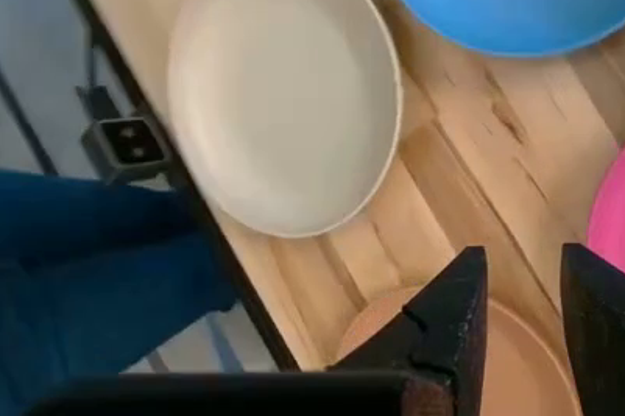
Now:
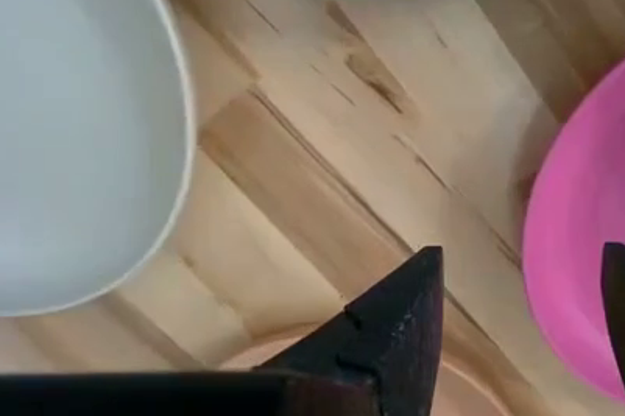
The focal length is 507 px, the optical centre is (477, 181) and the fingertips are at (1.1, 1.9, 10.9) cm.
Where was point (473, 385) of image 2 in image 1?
[543, 346]
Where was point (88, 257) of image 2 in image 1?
[320, 209]
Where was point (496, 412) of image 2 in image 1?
[560, 379]
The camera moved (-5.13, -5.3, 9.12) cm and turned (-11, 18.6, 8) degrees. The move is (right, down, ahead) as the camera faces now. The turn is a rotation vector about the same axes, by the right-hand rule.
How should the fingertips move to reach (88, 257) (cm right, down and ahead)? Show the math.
Match in image 1: (320, 209)
Lens distortion: small
With the camera's turn undone = (320, 209) rotated by (11, -18.6, -8) degrees = (110, 146)
Disparity in y = 146 - 257 = -111 px
Pixels from centre = 146 - 181 = -35 px
Depth = (focal length * move down - pixels from centre * move ahead) / disparity = (507 * (-5.3) - (-35) * 9.12) / (-111) = (-2687.1 - (-319.2)) / (-111) = -2367.9 / (-111) = 21.3 cm
Right of the camera: about -16.6 cm
Down from the camera: about 3.3 cm
Offset = (right, down, depth) - fingertips = (-16.6, 3.3, 21.3) - (1.1, 1.9, 10.9) = (-17.7, 1.4, 10.4) cm
Would closing now pinch that exact spot? no
